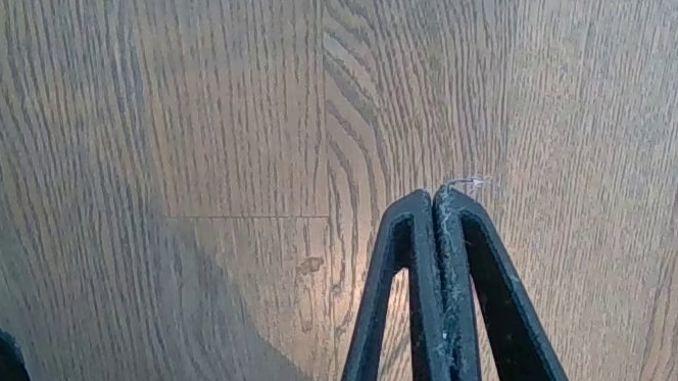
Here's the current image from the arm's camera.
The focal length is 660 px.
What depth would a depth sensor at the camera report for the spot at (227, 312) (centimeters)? The spot at (227, 312) is at a depth of 51.6 cm.
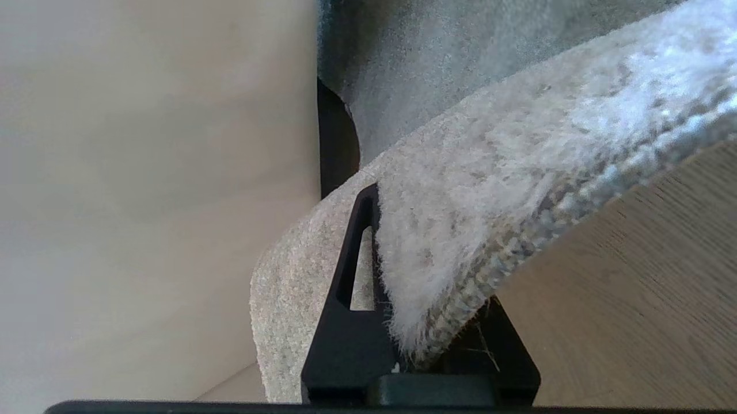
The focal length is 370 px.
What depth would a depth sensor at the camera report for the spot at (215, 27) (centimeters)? The spot at (215, 27) is at a depth of 21.7 cm.
